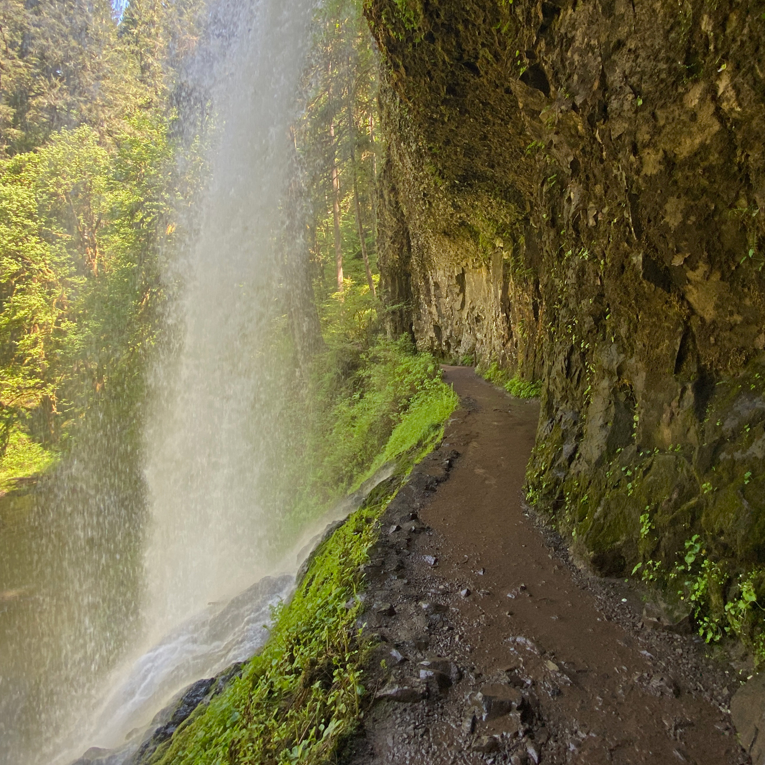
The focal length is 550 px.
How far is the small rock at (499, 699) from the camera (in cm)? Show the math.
Edge pixels: (478, 701), (522, 701)
Actual span ~ 25.0 cm
Apparent span = 522 - 478 = 44 px
Distance = focal length * actual span / apparent span = 550 * 25.0 / 44 = 312.5 cm
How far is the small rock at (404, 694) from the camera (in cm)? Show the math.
Edge pixels: (375, 693), (425, 696)
Actual span ~ 28.7 cm
Apparent span = sqrt((425 - 375)**2 + (696 - 693)**2) = 50 px
Distance = focal length * actual span / apparent span = 550 * 28.7 / 50 = 315.7 cm
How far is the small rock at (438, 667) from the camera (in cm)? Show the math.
Edge pixels: (421, 661), (460, 679)
Actual span ~ 26.4 cm
Apparent span = sqrt((460 - 421)**2 + (679 - 661)**2) = 43 px
Distance = focal length * actual span / apparent span = 550 * 26.4 / 43 = 337.7 cm
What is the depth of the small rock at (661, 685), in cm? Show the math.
Edge pixels: (647, 687), (679, 687)
Actual span ~ 18.8 cm
Apparent span = 679 - 647 = 32 px
Distance = focal length * actual span / apparent span = 550 * 18.8 / 32 = 323.1 cm
